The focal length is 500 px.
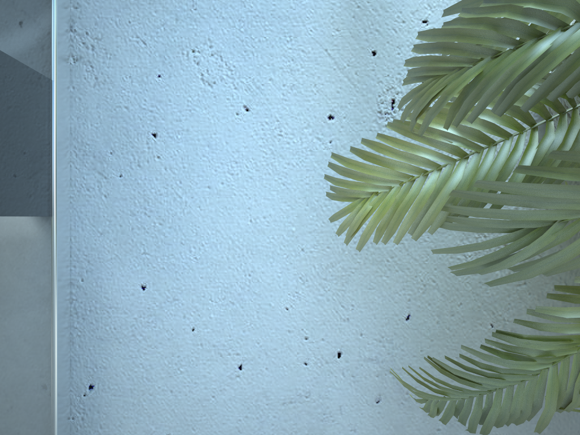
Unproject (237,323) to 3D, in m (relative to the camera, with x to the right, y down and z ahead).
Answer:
(-0.10, 0.21, 0.98)

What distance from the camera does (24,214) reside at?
0.82 metres

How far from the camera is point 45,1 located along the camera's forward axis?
0.89 meters

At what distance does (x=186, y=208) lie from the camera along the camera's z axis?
979 mm

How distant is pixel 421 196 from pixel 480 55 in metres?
0.19

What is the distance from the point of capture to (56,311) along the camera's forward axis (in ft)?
3.02

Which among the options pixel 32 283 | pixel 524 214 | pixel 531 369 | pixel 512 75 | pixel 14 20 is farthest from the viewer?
pixel 32 283

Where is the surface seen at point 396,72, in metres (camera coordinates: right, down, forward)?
(0.21, -0.28, 0.98)

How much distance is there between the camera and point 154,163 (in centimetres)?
98

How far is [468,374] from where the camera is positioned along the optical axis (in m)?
0.64

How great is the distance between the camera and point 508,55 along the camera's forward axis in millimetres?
412

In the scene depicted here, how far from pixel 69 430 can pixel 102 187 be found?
48 cm

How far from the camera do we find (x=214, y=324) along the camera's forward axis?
0.98 metres

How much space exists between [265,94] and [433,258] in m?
0.46

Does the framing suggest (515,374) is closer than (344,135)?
Yes

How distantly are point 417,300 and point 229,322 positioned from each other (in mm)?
369

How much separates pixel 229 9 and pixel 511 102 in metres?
0.72

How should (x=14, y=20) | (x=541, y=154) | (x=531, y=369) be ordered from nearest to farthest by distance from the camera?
(x=541, y=154)
(x=531, y=369)
(x=14, y=20)

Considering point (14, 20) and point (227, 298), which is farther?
point (227, 298)

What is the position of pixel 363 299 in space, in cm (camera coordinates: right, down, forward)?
(14, 16, 98)

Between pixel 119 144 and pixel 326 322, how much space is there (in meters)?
0.53

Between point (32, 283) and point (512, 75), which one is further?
point (32, 283)

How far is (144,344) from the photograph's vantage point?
0.98 m
